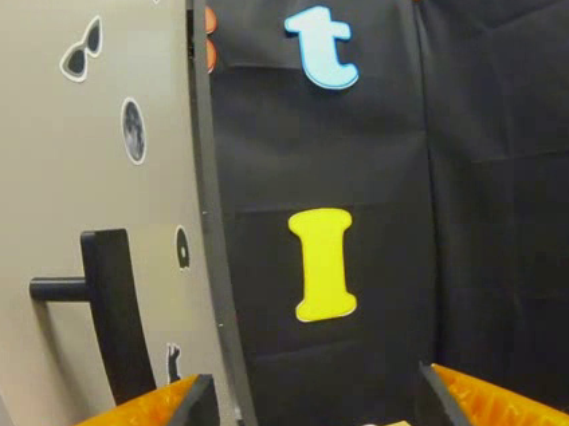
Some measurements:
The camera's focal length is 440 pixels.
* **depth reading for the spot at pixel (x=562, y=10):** 71.2 centimeters
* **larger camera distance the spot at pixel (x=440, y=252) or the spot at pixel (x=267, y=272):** The spot at pixel (x=440, y=252)
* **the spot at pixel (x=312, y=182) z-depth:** 109.5 centimeters
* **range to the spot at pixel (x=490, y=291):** 105.6 centimeters
